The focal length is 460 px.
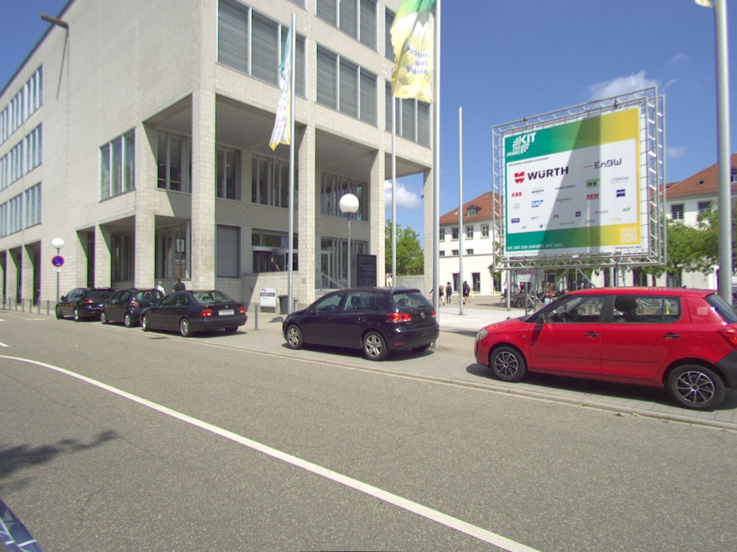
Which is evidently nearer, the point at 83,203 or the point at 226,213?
the point at 226,213

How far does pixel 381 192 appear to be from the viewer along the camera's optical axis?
2602 cm

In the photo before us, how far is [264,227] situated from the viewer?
26.4 metres

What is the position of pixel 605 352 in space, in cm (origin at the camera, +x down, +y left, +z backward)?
(103, -325, -642)

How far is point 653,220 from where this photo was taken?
985 cm

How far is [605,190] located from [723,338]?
5222 millimetres

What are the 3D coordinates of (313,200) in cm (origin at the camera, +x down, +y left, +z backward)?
(-355, 265, -2213)

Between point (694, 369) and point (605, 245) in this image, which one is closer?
point (694, 369)

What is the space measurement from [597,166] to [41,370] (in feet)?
38.5

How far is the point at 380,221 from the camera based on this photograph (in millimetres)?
26006

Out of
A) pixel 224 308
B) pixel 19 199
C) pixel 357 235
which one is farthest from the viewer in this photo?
pixel 19 199

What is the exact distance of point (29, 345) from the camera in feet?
39.7

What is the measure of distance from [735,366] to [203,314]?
1203 centimetres

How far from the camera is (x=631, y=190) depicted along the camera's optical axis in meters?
9.83

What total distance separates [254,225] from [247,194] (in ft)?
5.69

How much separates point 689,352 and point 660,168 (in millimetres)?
5366

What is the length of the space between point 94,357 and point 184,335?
386 centimetres

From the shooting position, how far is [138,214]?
2117 cm

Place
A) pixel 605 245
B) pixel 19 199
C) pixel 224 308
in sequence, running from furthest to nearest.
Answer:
1. pixel 19 199
2. pixel 224 308
3. pixel 605 245

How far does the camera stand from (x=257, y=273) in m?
28.4

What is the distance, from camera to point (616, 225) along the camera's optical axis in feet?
32.9

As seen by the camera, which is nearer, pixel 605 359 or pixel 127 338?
pixel 605 359

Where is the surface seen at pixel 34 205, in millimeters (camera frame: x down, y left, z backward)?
(-5374, 26136, -35123)
